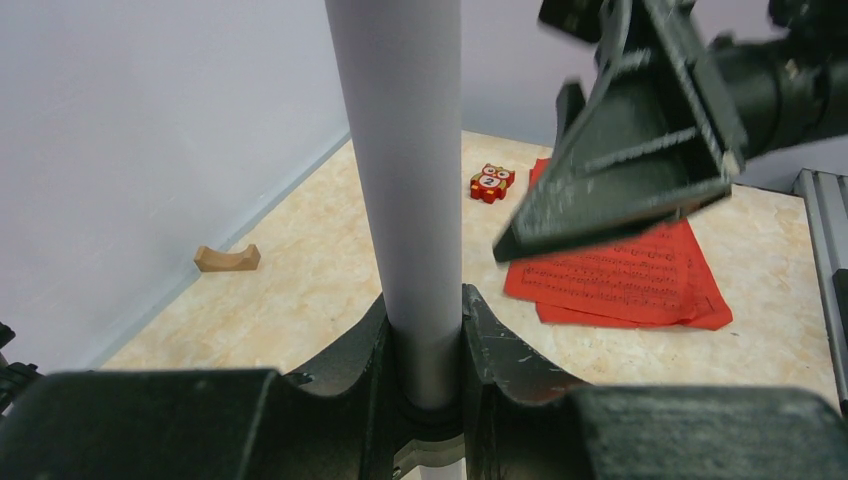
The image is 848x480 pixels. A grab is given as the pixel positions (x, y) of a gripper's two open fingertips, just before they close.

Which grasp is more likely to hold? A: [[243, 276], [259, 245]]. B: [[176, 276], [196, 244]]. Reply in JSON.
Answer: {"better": "A", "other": "misses"}

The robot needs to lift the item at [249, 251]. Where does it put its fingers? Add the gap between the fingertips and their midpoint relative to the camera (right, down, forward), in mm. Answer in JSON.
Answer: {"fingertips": [[230, 279], [241, 248]], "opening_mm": 55, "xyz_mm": [-259, 31, 571]}

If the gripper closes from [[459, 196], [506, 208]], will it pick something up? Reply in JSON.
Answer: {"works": false, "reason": "misses"}

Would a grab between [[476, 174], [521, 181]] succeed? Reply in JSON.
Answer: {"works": true}

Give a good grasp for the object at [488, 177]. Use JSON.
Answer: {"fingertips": [[467, 177], [518, 195]]}

